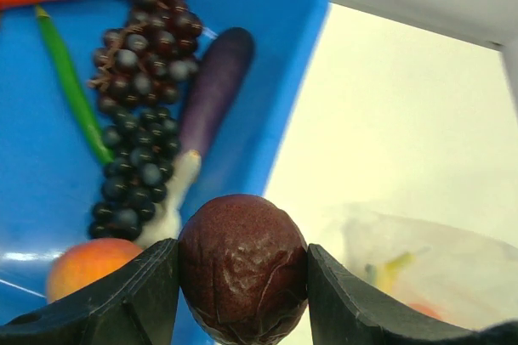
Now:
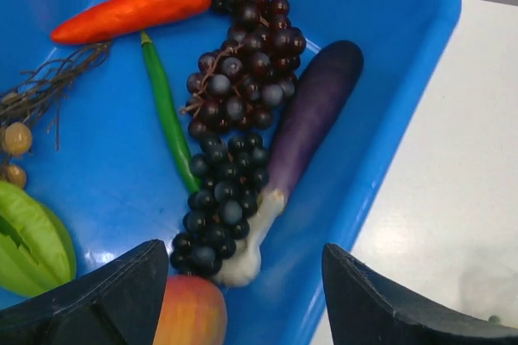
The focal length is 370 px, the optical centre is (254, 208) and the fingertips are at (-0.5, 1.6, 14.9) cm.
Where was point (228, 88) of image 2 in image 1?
[135, 63]
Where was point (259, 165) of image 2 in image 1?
[171, 135]
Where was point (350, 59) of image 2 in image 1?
[244, 43]
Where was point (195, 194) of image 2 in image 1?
[109, 163]
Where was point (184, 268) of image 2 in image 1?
[104, 235]
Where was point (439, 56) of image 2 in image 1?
[316, 40]
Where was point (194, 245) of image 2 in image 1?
[114, 211]
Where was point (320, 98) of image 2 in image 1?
[220, 76]
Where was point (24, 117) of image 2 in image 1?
out of view
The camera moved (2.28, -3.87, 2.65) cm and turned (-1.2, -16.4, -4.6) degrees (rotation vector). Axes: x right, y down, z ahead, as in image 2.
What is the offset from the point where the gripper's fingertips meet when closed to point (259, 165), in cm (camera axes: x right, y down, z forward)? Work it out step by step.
Match in image 1: (171, 135)
Lens distortion: small
Corrected for the turn = (171, 135) rotated by (1.2, 16.4, 4.6) degrees = (284, 126)
Disparity in y = 126 - 165 = -39 px
Pixels from centre = 126 - 208 = -82 px
Depth = (focal length * move down - pixels from centre * move ahead) / disparity = (370 * (-3.87) - (-82) * 2.65) / (-39) = (-1431.9 - (-217.3)) / (-39) = -1214.6 / (-39) = 31.1 cm
Right of the camera = (x - centre x) * depth / focal length = (259 - 254) * 31.1 / 370 = 0.4 cm
Down from the camera = (y - centre y) * depth / focal length = (165 - 208) * 31.1 / 370 = -3.6 cm
Offset = (right, down, depth) - fingertips = (0.4, -3.6, 31.1) - (-0.5, 1.6, 14.9) = (0.9, -5.2, 16.2) cm
Between the fingers? no
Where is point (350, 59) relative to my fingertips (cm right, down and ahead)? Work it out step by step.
Match in image 1: (244, 43)
Lens distortion: small
Corrected for the turn = (244, 43) rotated by (1.2, 16.4, 4.6) degrees = (367, 31)
Disparity in y = 31 - 59 = -28 px
Pixels from centre = 31 - 208 = -177 px
Depth = (focal length * move down - pixels from centre * move ahead) / disparity = (370 * (-3.87) - (-177) * 2.65) / (-28) = (-1431.9 - (-469.05)) / (-28) = -962.85 / (-28) = 34.4 cm
Right of the camera = (x - centre x) * depth / focal length = (350 - 254) * 34.4 / 370 = 8.9 cm
Down from the camera = (y - centre y) * depth / focal length = (59 - 208) * 34.4 / 370 = -13.9 cm
Offset = (right, down, depth) - fingertips = (8.9, -13.9, 34.4) - (-0.5, 1.6, 14.9) = (9.4, -15.5, 19.5) cm
Between the fingers? no
